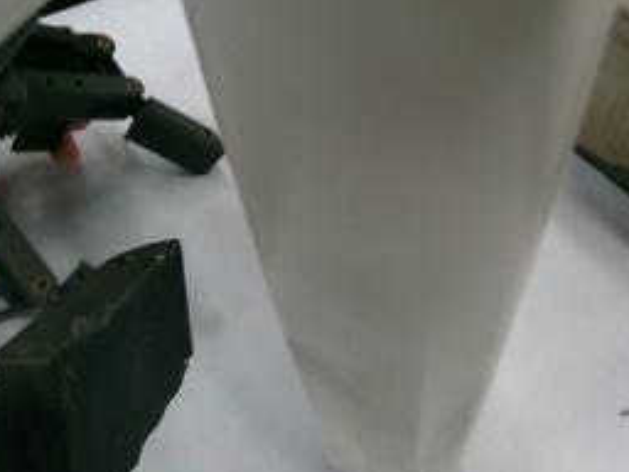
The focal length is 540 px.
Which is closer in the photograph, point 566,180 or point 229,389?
point 229,389

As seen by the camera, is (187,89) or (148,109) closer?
(148,109)

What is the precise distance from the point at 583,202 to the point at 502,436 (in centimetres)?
11.2

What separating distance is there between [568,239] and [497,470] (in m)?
0.10

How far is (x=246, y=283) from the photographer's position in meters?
0.23

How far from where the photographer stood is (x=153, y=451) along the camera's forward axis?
7.51 inches

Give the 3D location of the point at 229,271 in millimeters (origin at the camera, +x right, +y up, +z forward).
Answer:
(-35, -15, 231)

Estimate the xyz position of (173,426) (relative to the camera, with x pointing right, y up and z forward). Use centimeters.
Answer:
(-4.9, -6.7, 19.5)

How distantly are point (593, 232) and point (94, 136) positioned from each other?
0.25 metres

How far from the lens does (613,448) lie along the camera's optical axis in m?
0.17

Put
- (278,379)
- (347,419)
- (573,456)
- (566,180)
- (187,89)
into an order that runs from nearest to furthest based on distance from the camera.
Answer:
1. (347,419)
2. (573,456)
3. (278,379)
4. (566,180)
5. (187,89)

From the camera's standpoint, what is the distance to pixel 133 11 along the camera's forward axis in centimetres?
35.8

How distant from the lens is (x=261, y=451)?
185mm

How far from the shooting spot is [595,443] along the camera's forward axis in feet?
0.56

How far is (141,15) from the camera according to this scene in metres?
0.35

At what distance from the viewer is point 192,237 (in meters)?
0.24

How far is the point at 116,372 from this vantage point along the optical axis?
0.07 metres

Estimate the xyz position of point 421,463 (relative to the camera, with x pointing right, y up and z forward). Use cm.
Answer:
(2.9, -6.0, 14.0)

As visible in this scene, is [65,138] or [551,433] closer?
[551,433]

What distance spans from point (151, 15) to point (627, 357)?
1.090 feet

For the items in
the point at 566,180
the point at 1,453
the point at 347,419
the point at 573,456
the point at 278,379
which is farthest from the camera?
the point at 566,180

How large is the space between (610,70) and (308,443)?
0.18 meters
